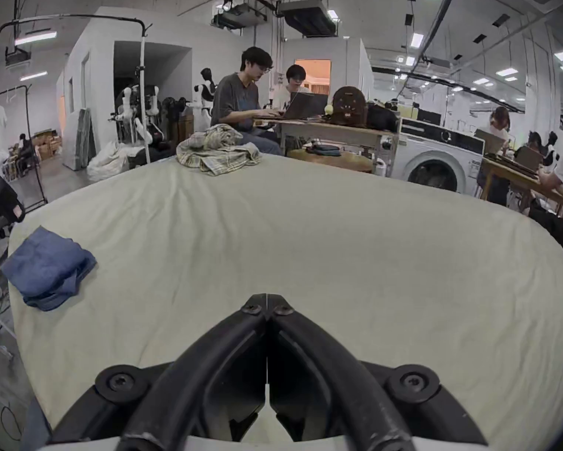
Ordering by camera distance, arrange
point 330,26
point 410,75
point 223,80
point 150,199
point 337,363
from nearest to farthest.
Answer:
point 337,363 < point 150,199 < point 223,80 < point 330,26 < point 410,75

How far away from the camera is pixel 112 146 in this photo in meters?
2.40

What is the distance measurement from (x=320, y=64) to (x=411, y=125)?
17.782ft

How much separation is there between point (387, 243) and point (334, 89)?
607.7cm

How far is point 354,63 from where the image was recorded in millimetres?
4378

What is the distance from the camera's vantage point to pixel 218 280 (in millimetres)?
298

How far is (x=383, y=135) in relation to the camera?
109.3 cm

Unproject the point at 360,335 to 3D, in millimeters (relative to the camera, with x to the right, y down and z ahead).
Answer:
(100, 138, 232)

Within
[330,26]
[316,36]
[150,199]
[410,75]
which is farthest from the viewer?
[410,75]

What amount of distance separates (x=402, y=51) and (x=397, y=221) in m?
8.03

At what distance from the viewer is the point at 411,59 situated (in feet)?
15.47

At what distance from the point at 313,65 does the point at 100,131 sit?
556.5 centimetres

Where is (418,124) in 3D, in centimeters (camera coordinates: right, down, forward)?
(81.7, -56.2, 96.9)

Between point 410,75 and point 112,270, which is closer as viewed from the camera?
point 112,270

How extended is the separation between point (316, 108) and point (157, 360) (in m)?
1.70

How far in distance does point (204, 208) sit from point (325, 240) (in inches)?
11.28

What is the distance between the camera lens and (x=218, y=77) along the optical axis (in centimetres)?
421.4

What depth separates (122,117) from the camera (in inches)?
78.11

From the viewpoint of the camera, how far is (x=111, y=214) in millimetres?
413

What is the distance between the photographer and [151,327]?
21.3cm

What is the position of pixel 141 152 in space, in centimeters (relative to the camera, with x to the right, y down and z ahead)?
(-181.8, -91.3, 221.4)

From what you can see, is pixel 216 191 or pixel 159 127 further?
pixel 159 127

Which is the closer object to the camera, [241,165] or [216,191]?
[216,191]
